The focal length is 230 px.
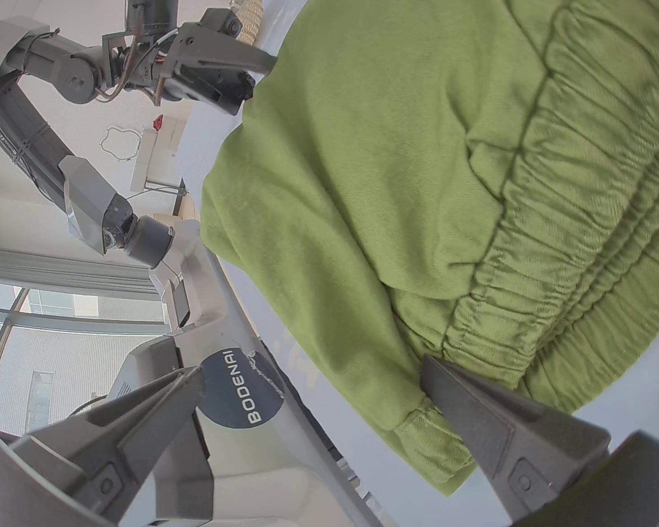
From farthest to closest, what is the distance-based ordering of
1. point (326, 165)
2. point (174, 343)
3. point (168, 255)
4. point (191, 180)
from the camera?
point (191, 180) → point (168, 255) → point (174, 343) → point (326, 165)

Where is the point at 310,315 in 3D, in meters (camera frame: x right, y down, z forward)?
(-0.008, 0.023, 0.101)

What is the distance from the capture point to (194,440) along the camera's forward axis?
125mm

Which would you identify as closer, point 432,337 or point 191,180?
point 432,337

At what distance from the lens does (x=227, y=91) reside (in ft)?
0.613

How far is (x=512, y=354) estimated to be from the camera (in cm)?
7.8

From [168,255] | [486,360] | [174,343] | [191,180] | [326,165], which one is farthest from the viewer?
[191,180]

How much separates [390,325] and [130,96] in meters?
3.661

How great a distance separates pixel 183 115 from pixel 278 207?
3.484 m

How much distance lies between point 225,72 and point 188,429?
0.306 meters

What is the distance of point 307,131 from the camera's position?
11.9 centimetres

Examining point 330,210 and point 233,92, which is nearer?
point 330,210

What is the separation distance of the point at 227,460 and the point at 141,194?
371.2 centimetres

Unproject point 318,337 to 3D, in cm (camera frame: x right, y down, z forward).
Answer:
(-0.4, 3.1, 9.8)

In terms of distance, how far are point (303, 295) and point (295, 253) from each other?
0.068 ft

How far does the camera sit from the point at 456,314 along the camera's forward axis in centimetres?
9.1

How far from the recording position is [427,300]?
0.096 m

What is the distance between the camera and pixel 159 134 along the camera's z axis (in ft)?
7.607

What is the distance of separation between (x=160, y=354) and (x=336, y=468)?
0.176m

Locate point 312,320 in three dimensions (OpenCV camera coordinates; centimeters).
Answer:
(-0.7, 2.5, 10.0)

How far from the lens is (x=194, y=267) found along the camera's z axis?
33.2 cm

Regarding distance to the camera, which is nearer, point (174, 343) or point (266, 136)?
point (266, 136)

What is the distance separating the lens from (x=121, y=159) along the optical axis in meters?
2.198
